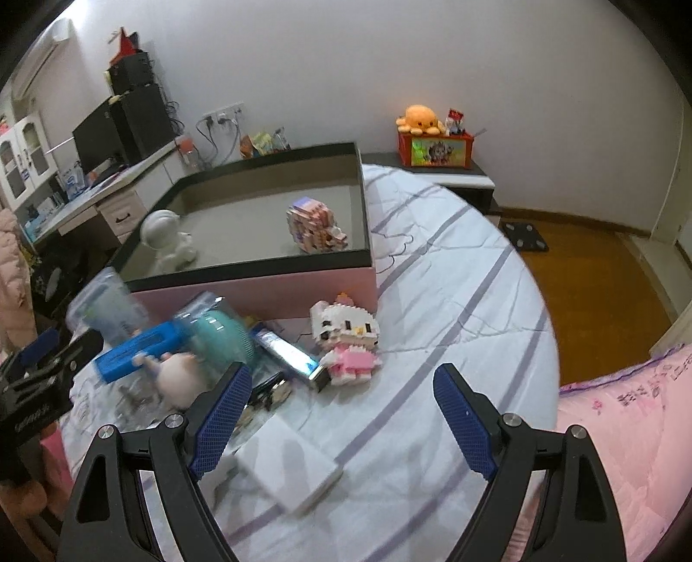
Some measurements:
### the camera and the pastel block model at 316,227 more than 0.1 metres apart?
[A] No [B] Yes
[B] Yes

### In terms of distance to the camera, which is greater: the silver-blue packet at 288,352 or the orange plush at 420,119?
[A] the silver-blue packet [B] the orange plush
[B] the orange plush

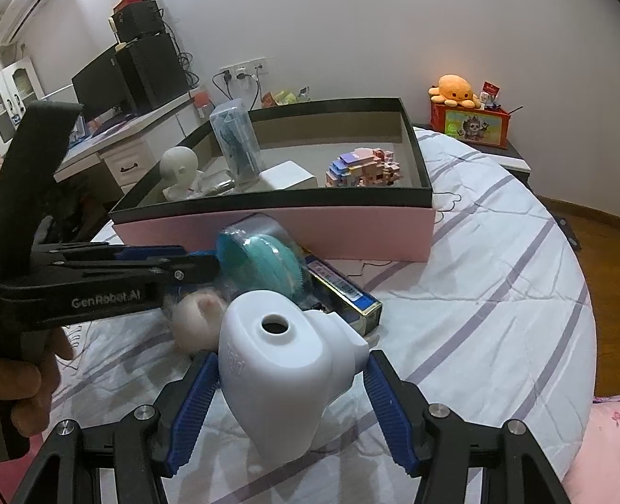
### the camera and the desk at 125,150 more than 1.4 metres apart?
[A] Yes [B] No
[B] No

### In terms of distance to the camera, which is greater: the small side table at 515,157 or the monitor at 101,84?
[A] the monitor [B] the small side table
[A] the monitor

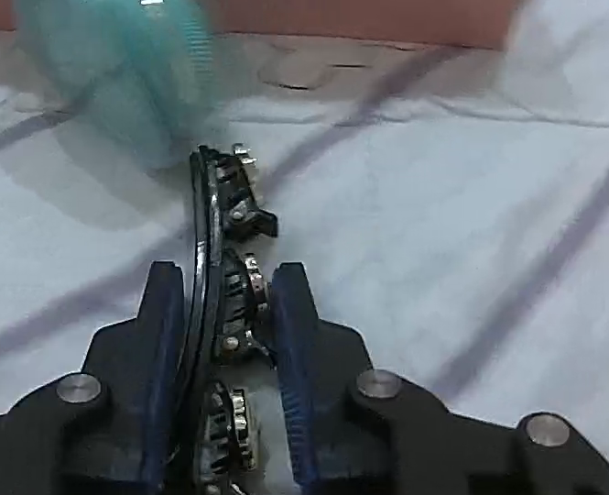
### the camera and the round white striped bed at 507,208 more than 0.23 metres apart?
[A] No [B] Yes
[A] No

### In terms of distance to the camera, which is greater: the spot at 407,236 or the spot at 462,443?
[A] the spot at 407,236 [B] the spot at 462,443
[A] the spot at 407,236

